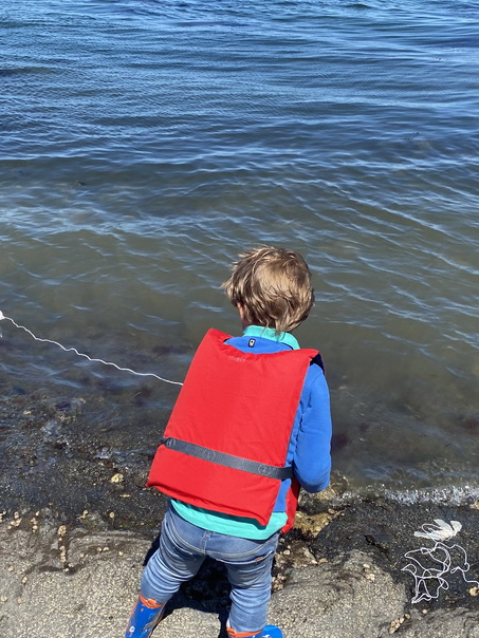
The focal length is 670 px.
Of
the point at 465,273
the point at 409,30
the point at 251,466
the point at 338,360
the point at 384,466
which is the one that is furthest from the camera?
the point at 409,30

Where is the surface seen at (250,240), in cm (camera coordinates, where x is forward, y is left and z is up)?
(892, -14, 104)

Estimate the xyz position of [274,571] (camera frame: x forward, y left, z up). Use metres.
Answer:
(4.16, -0.22, -1.58)

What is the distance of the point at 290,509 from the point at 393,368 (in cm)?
349

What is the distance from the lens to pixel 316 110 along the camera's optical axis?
13958mm

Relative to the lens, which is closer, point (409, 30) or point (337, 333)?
point (337, 333)

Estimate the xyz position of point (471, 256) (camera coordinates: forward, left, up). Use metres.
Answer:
(8.43, -2.93, 0.79)

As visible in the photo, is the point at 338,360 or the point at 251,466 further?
the point at 338,360

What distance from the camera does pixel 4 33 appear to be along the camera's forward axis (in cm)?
1980

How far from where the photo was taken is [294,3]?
84.1 ft

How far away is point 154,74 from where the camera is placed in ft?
53.2

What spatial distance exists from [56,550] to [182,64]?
15.1 metres

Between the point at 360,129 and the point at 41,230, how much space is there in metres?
6.64

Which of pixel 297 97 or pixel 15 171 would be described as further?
pixel 297 97

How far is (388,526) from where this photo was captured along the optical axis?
15.0 feet

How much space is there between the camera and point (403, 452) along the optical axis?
17.7 feet

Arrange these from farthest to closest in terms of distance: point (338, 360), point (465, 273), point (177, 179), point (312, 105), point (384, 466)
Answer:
1. point (312, 105)
2. point (177, 179)
3. point (465, 273)
4. point (338, 360)
5. point (384, 466)

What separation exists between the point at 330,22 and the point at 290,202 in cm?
1525

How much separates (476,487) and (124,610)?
2.73 m

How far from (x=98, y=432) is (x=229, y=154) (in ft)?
23.5

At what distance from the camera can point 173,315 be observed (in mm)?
7381

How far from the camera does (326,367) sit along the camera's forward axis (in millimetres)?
6489

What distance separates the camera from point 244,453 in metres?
2.97
